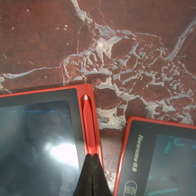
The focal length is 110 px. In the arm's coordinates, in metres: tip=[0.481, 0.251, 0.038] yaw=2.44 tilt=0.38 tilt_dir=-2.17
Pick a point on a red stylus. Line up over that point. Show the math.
Red stylus: pixel (88, 122)
Spot straight below the gripper: (92, 149)
Gap right in the image ≈ -0.004 m
Gap up in the image ≈ 0.027 m
Image right, in the arm's axes = (cos(yaw), sin(yaw)) = (cos(2.44), sin(2.44)) = (-0.764, 0.645)
Image up, in the arm's axes = (-sin(yaw), cos(yaw)) = (-0.645, -0.764)
Move = gap right × image right + gap up × image up = -0.004 × (-0.764, 0.645) + 0.027 × (-0.645, -0.764) = (-0.014, -0.023) m
Goal = tip + move = (0.481, 0.251) + (-0.014, -0.023) = (0.467, 0.228) m
Length of the move = √((-0.014)² + (-0.023)²) = 0.027 m
Lined up before moving (within 0.02 m)? 0.027 ≥ 0.02, so no
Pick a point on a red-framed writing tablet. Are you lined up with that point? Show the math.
Red-framed writing tablet: pixel (5, 144)
Spot straight below the gripper: (92, 149)
Gap right in the image ≈ -0.094 m
Gap up in the image ≈ 0.000 m
Image right, in the arm's axes = (cos(yaw), sin(yaw)) = (cos(2.44), sin(2.44)) = (-0.764, 0.645)
Image up, in the arm's axes = (-sin(yaw), cos(yaw)) = (-0.645, -0.764)
Move = gap right × image right + gap up × image up = -0.094 × (-0.764, 0.645) + 0.000 × (-0.645, -0.764) = (0.072, -0.061) m
Goal = tip + move = (0.481, 0.251) + (0.072, -0.061) = (0.553, 0.190) m
Length of the move = √(0.072² + (-0.061)²) = 0.094 m
Lined up (within 0.02 m)? 0.094 ≥ 0.02, so no
